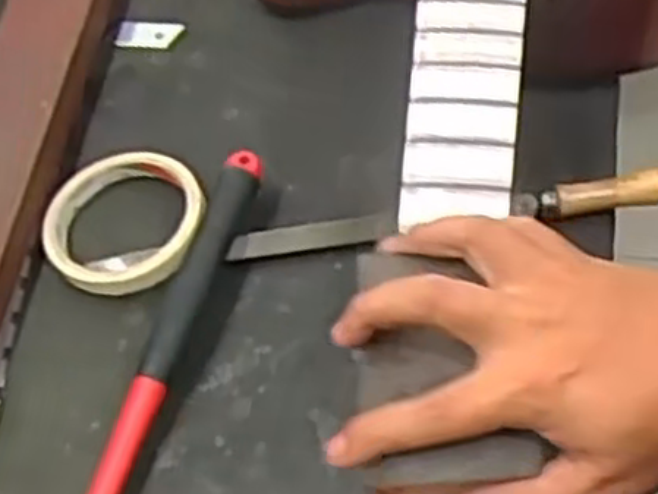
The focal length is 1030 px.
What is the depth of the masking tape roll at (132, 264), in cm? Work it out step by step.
Endpoints: (41, 225), (200, 223)
Real size ≈ 9.0 cm
Apparent size = √((200 − 41)² + (225 − 223)²) = 159 px
Depth = focal length × real size ÷ apparent size = 1030 × 9.0 ÷ 159 = 58.3 cm
